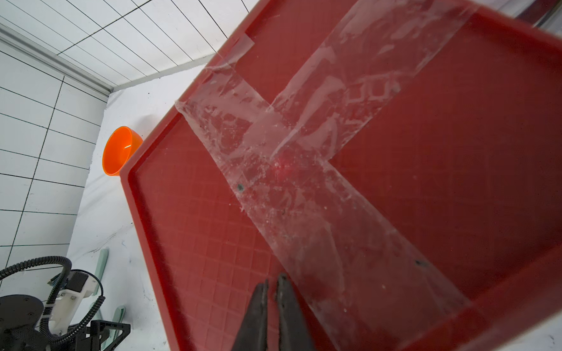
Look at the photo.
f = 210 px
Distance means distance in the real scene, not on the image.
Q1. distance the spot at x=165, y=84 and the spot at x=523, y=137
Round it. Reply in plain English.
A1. The direct distance between the spot at x=165, y=84 and the spot at x=523, y=137 works out to 0.65 m.

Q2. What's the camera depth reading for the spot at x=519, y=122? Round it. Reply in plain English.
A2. The depth at the spot at x=519, y=122 is 0.08 m.

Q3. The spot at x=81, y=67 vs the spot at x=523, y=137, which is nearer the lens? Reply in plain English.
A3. Between the spot at x=81, y=67 and the spot at x=523, y=137, the one closer to the camera is the spot at x=523, y=137.

